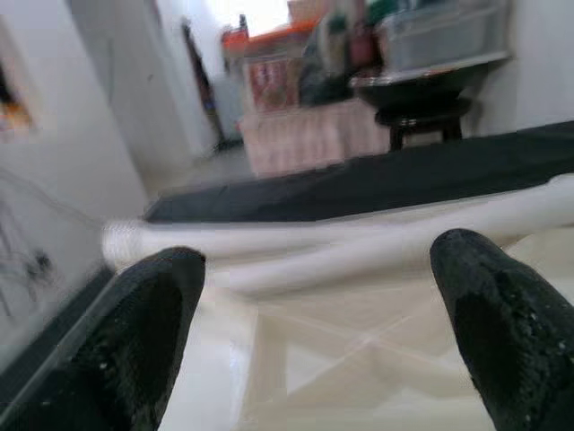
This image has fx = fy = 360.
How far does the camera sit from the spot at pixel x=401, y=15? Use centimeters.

The camera is 77.9 cm from the spot at pixel x=401, y=15.

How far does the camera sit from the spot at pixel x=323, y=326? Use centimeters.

The camera is 23.2 cm from the spot at pixel x=323, y=326.

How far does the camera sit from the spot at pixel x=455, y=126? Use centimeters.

The camera is 87.5 cm from the spot at pixel x=455, y=126.

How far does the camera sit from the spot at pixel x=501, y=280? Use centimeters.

The camera is 6.9 cm from the spot at pixel x=501, y=280.

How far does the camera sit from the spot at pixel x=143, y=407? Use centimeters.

The camera is 6.6 cm from the spot at pixel x=143, y=407.

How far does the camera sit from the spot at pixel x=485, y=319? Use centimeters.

The camera is 7.2 cm from the spot at pixel x=485, y=319.

